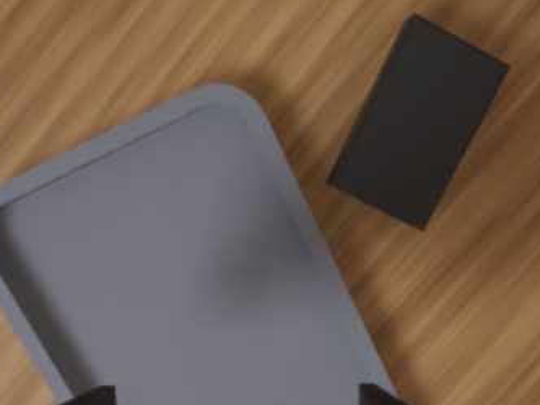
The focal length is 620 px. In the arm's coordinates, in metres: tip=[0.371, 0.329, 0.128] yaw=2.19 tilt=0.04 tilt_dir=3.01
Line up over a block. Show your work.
Block: pixel (417, 122)
Where the gripper would land: (243, 354)
Gap right in the picture ≈ 0.053 m
Gap up in the picture ≈ 0.075 m
Picture right, in the arm's axes = (cos(yaw), sin(yaw)) = (cos(2.19), sin(2.19)) = (-0.580, 0.814)
Picture up, in the arm's axes = (-sin(yaw), cos(yaw)) = (-0.814, -0.580)
Move = gap right * picture right + gap up * picture up = 0.053 * (-0.580, 0.814) + 0.075 * (-0.814, -0.580) = (-0.092, 0.000) m
New position = tip + move = (0.371, 0.329) + (-0.092, 0.000) = (0.279, 0.329) m
Length of the move = sqrt((-0.092)^2 + 0.000^2) = 0.092 m
Lined up already (within 0.02 m)? 0.092 >= 0.02, so no
